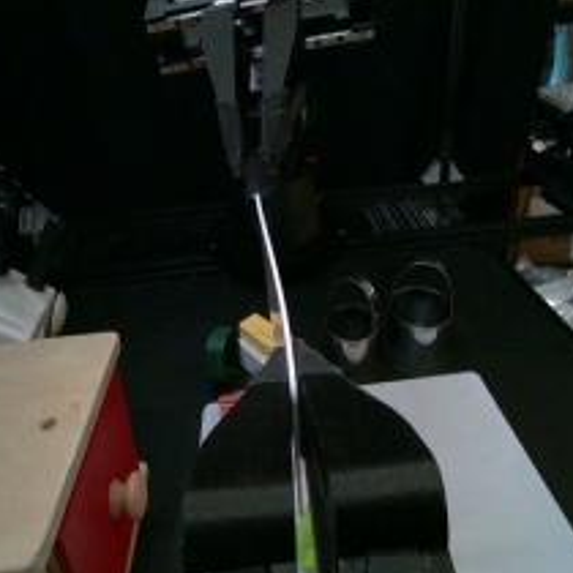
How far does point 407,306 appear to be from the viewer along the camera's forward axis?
1.471ft

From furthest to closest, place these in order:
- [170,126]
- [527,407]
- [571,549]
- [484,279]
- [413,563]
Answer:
[170,126]
[484,279]
[527,407]
[571,549]
[413,563]

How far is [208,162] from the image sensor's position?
2.192 ft

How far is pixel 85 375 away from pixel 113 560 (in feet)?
0.28

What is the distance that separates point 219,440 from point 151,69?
0.62 meters

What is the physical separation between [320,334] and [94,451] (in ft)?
0.87

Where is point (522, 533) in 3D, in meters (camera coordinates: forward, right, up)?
(0.281, 0.157, -0.123)

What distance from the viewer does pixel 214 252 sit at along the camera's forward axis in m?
0.59

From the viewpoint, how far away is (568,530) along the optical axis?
0.28m

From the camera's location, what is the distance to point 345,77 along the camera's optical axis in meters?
0.64

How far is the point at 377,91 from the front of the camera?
65.3cm

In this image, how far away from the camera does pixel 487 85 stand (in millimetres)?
663

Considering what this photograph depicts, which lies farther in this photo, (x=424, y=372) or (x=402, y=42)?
(x=402, y=42)

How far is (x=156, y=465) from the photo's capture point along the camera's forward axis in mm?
338

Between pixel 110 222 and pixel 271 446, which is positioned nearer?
pixel 271 446

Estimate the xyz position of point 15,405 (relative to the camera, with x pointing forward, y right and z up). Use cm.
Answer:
(23.8, -15.7, -5.1)

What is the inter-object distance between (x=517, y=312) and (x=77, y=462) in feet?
1.47
